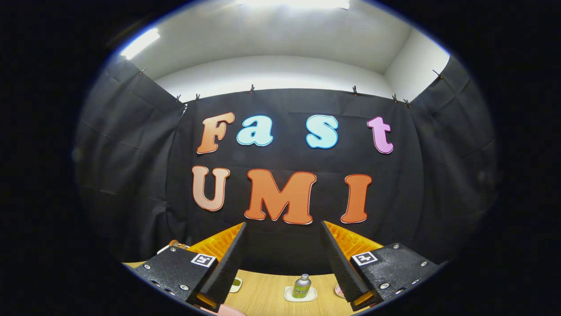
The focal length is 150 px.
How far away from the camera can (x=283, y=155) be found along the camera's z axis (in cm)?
79.0

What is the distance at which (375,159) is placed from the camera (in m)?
0.70

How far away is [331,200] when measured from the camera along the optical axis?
2.214 feet

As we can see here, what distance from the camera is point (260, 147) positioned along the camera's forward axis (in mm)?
828

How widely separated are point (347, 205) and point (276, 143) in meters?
0.54

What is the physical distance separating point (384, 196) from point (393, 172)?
17.0cm

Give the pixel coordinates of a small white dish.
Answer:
(234, 290)

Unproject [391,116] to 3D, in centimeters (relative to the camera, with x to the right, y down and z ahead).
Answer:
(75.9, -34.4, 75.9)

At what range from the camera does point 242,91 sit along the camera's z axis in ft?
3.42

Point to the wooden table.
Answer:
(268, 294)

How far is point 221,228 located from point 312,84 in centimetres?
134.9

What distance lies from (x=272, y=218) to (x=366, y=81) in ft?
4.95

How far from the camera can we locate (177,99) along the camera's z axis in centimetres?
97.4

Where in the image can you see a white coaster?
(310,295)

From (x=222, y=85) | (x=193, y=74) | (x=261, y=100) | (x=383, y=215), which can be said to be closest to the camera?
(x=383, y=215)

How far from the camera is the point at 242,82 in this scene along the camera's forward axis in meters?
1.09

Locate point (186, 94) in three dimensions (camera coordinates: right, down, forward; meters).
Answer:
(-0.970, -0.759, 1.146)

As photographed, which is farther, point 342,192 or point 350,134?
point 350,134

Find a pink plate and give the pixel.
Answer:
(227,312)

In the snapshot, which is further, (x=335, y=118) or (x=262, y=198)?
(x=335, y=118)

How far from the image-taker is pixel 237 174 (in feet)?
2.61
